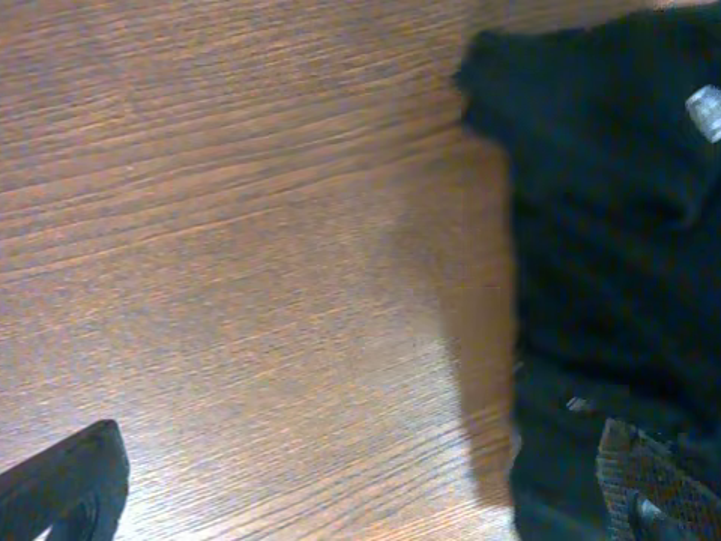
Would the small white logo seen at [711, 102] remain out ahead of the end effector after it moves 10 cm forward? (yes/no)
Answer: Yes
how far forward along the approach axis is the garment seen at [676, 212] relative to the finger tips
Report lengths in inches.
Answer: 5.0 in
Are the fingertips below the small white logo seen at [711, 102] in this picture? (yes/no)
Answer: Yes
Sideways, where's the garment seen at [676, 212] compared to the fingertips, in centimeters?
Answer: 13.3 cm right
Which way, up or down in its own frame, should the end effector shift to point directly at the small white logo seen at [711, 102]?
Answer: Up
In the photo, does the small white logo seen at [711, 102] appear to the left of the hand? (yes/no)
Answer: No
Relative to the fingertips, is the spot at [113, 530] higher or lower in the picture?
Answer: Lower
